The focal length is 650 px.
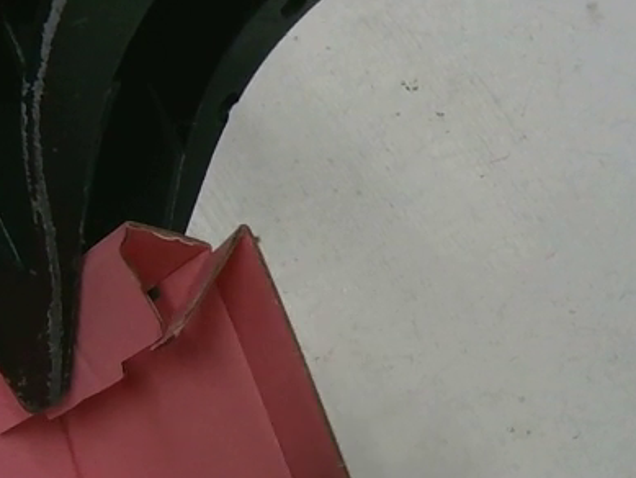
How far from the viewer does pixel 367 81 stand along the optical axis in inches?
14.98

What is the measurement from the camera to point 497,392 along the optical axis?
341mm

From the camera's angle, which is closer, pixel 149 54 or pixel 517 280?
pixel 149 54

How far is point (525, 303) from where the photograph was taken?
0.36 meters

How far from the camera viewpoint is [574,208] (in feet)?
1.27

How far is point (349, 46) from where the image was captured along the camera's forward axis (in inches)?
15.15

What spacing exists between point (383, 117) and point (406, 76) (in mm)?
34

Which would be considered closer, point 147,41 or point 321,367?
point 147,41

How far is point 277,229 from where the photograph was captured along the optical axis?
34.1cm

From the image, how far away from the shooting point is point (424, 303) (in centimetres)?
34.7

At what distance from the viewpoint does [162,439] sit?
16.0 cm

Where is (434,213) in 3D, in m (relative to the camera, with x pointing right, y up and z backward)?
(0.067, 0.015, -0.364)

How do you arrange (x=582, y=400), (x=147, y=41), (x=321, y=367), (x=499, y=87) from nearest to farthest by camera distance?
1. (x=147, y=41)
2. (x=321, y=367)
3. (x=582, y=400)
4. (x=499, y=87)

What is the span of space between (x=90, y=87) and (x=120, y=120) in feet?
0.11

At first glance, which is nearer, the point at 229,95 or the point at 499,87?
the point at 229,95

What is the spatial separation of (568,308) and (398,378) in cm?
11.5

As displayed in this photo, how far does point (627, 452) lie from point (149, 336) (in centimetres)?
31.1

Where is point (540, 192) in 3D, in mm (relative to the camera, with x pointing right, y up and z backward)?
(137, 29, -385)

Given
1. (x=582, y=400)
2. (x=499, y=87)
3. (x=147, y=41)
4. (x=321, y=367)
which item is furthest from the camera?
(x=499, y=87)

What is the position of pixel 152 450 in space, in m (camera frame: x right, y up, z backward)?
(-0.040, -0.052, -0.162)

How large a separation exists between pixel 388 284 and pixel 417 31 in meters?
0.17

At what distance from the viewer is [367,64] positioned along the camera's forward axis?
1.258 feet

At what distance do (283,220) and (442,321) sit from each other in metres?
0.10
